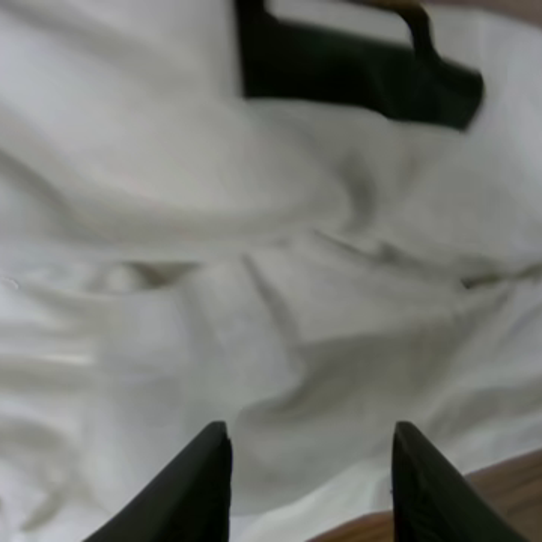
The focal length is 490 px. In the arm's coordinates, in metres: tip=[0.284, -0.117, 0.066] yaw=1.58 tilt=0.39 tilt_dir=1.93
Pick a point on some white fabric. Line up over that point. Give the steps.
White fabric: at (149, 256)
Where the gripper would land: (226, 298)
Gap right in the image ≈ -0.024 m
Gap up in the image ≈ 0.017 m
Image right, in the arm's axes = (cos(yaw), sin(yaw)) = (cos(1.58), sin(1.58)) = (-0.009, 1.000)
Image up, in the arm's axes = (-sin(yaw), cos(yaw)) = (-1.000, -0.009)
Move = gap right * image right + gap up * image up = -0.024 * (-0.009, 1.000) + 0.017 * (-1.000, -0.009) = (-0.017, -0.024) m
New position = tip + move = (0.284, -0.117) + (-0.017, -0.024) = (0.267, -0.141) m
Length of the move = sqrt((-0.017)^2 + (-0.024)^2) = 0.029 m
Already lined up (within 0.02 m)? 0.029 >= 0.02, so no
